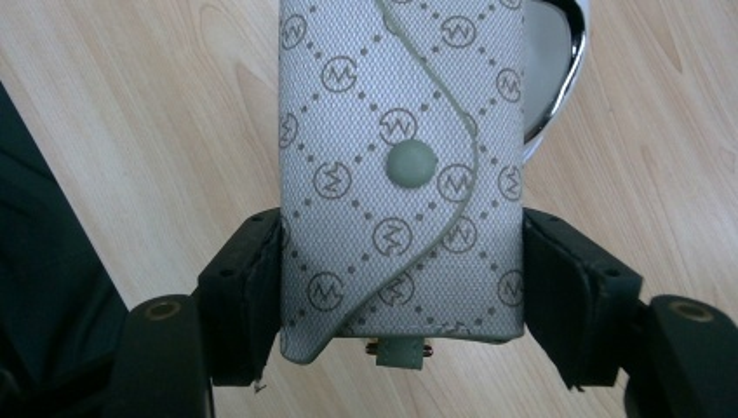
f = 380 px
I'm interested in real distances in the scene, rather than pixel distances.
[INFO] the spot at (712, 289) to the spot at (317, 37) straight line: 339mm
[INFO] spatial distance the spot at (493, 39) to the spot at (347, 293): 66mm
[INFO] depth to the spot at (167, 93): 236mm
[INFO] the spot at (493, 39) depth estimate: 85mm
[INFO] the spot at (51, 206)-the spot at (347, 293) closer to camera: The spot at (347, 293)
[INFO] depth at the spot at (712, 289): 274mm
[INFO] the spot at (317, 37) camera distance: 83mm
